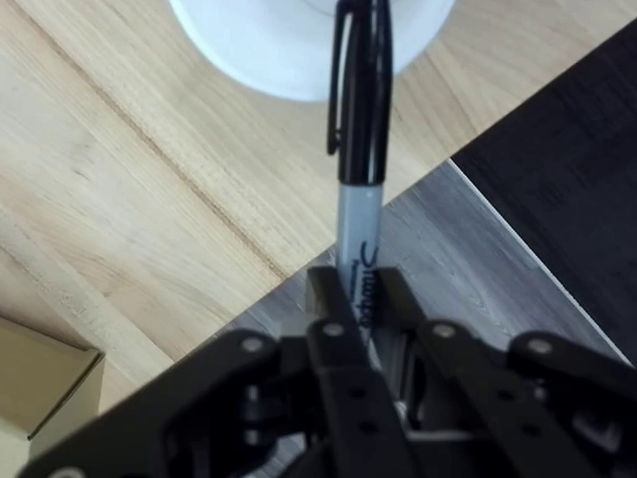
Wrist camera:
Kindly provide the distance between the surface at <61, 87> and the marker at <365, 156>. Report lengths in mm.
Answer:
Roughly 231 mm.
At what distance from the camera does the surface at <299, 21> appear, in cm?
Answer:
Estimated at 23.9 cm.
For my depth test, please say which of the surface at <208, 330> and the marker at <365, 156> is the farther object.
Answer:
I think the surface at <208, 330>.
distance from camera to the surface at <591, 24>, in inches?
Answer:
That's 10.0 in.
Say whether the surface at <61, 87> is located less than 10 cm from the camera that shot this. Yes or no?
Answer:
No
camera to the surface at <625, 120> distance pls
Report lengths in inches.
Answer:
Depth: 43.1 in.
